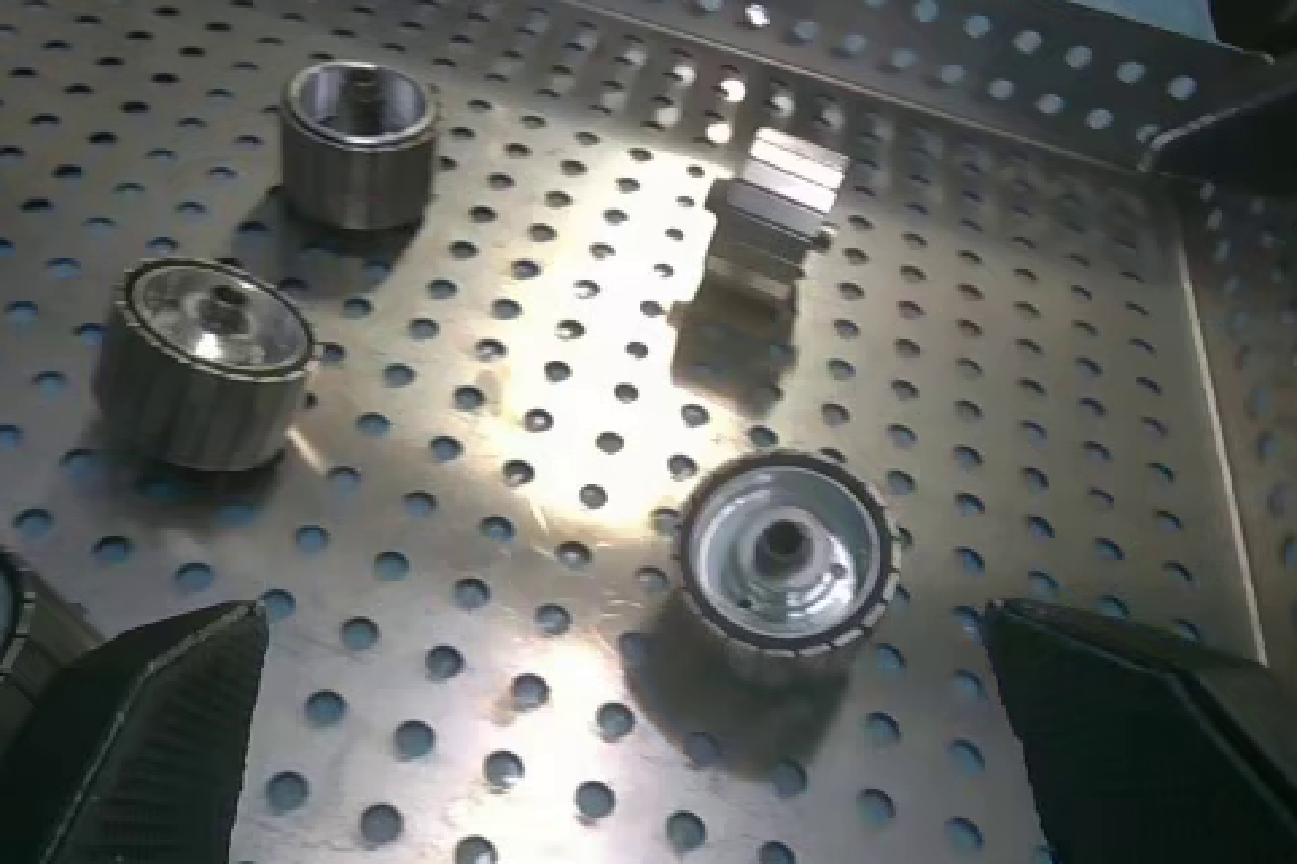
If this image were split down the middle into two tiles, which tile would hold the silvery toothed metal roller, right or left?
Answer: left
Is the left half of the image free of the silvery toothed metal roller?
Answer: no
